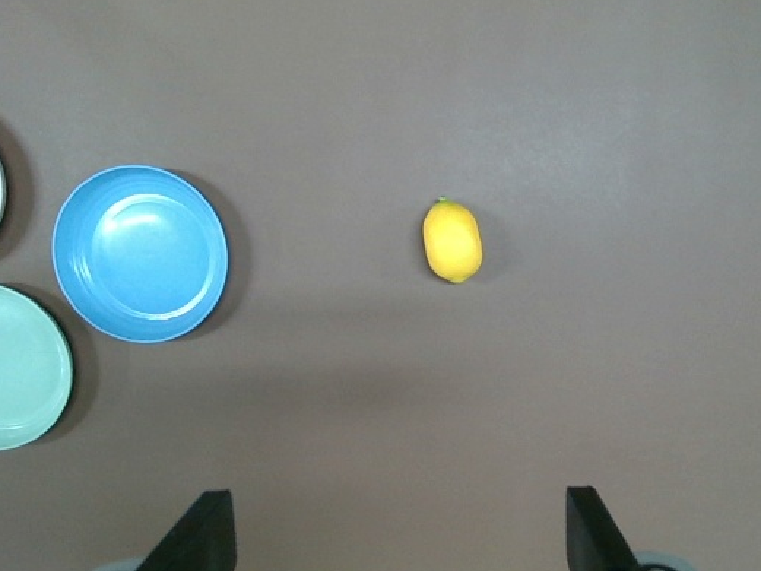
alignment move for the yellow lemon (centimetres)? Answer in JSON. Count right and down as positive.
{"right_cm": 2.7, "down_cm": -7.7}
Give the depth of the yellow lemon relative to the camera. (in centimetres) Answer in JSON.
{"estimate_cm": 57.3}
